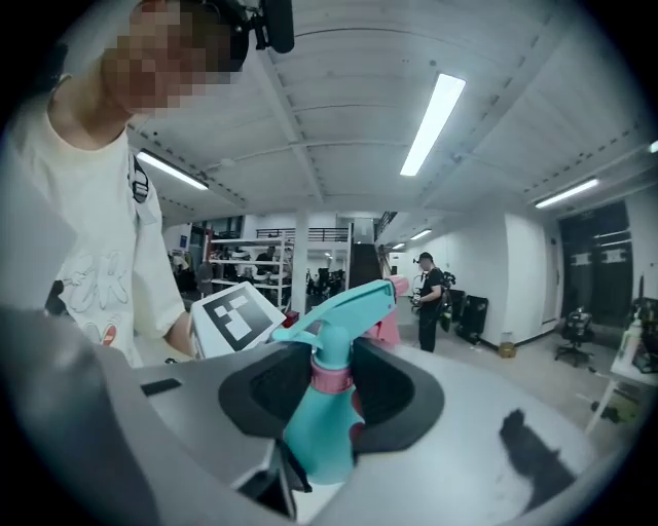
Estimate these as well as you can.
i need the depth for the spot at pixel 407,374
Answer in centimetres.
5cm
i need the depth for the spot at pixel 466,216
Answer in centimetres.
288cm
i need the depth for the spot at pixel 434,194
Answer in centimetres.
231cm
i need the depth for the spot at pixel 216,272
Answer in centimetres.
281cm
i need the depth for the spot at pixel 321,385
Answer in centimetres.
9cm
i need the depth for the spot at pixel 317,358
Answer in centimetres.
9cm
